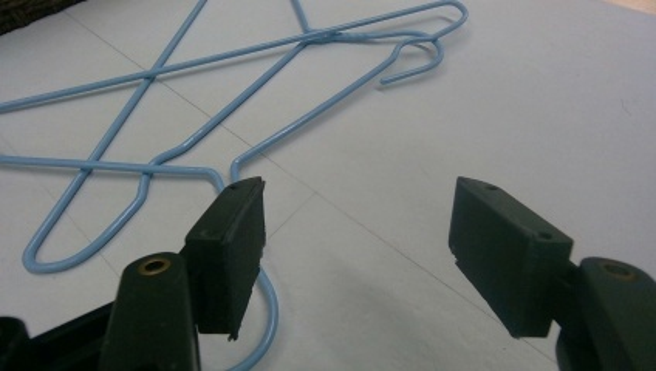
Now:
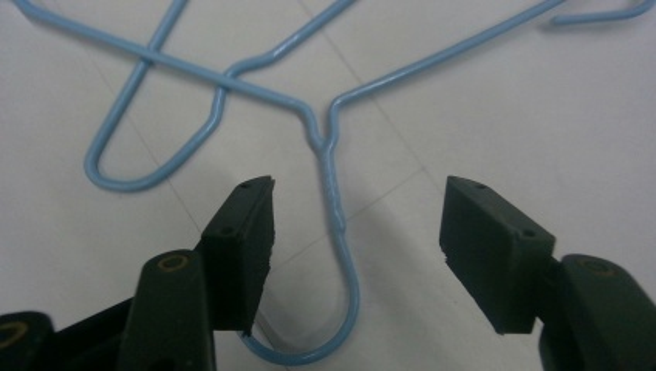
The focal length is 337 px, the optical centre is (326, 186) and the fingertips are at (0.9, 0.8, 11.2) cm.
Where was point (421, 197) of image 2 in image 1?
[320, 214]
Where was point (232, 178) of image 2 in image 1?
[158, 239]
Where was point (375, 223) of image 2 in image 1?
[284, 241]
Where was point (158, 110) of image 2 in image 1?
[93, 202]
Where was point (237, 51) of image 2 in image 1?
[157, 150]
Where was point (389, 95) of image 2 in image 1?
[277, 151]
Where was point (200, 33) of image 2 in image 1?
[129, 145]
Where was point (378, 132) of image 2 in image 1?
[273, 176]
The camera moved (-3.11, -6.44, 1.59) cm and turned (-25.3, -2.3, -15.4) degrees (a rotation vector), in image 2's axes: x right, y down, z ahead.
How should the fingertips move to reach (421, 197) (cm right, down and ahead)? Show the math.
Same point in image 1: (320, 214)
Lens distortion: small
With the camera's turn undone = (320, 214) rotated by (25.3, 2.3, 15.4) degrees = (347, 61)
Shift in y = 61 - 197 = -136 px
Pixels from centre = 61 - 186 = -125 px
Depth = (focal length * move down - pixels from centre * move ahead) / shift = (337 * (-6.44) - (-125) * 1.59) / (-136) = (-2170.28 - (-198.75)) / (-136) = -1971.53 / (-136) = 14.5 cm
Right of the camera = (x - centre x) * depth / focal length = (421 - 326) * 14.5 / 337 = 4.1 cm
Down from the camera = (y - centre y) * depth / focal length = (197 - 186) * 14.5 / 337 = 0.5 cm
Offset = (right, down, depth) - fingertips = (4.1, 0.5, 14.5) - (0.9, 0.8, 11.2) = (3.2, -0.3, 3.3) cm
If I closed now, would that point be between the fingertips? no
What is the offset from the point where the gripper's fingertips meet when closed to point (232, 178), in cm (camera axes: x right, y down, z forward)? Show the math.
Same point in image 1: (158, 239)
Lens distortion: small
With the camera's turn undone = (158, 239) rotated by (25.3, 2.3, 15.4) degrees = (178, 41)
Shift in y = 41 - 178 = -137 px
Pixels from centre = 41 - 186 = -145 px
Depth = (focal length * move down - pixels from centre * move ahead) / shift = (337 * (-6.44) - (-145) * 1.59) / (-137) = (-2170.28 - (-230.55)) / (-137) = -1939.73 / (-137) = 14.2 cm
Right of the camera = (x - centre x) * depth / focal length = (232 - 326) * 14.2 / 337 = -4.0 cm
Down from the camera = (y - centre y) * depth / focal length = (178 - 186) * 14.2 / 337 = -0.3 cm
Offset = (right, down, depth) - fingertips = (-4.0, -0.3, 14.2) - (0.9, 0.8, 11.2) = (-4.9, -1.1, 3.0) cm
If I closed now, would that point be between the fingertips? no
